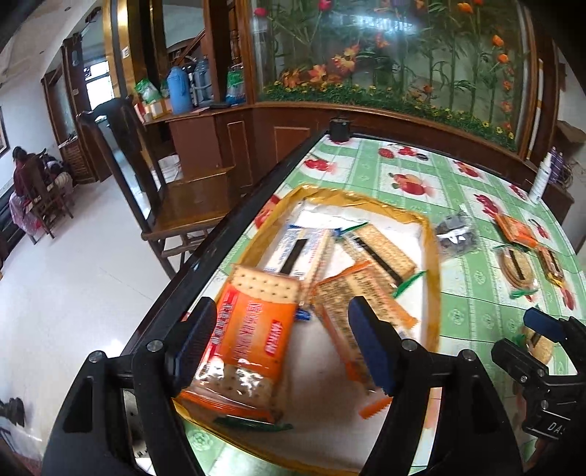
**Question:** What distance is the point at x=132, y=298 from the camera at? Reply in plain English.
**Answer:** It's about 1095 mm away.

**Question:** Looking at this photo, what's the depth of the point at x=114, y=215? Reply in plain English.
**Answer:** Close to 1790 mm.

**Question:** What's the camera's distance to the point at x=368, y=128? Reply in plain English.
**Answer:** Around 1089 mm.

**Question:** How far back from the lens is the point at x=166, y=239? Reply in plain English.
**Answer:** 887 mm.

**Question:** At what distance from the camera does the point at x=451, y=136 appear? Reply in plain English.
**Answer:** Looks like 894 mm.

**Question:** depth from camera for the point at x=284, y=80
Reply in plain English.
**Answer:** 1114 mm.

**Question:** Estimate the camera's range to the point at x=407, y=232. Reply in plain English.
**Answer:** That's 273 mm.

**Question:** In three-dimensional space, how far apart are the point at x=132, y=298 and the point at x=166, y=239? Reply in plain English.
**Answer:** 558 mm or so.

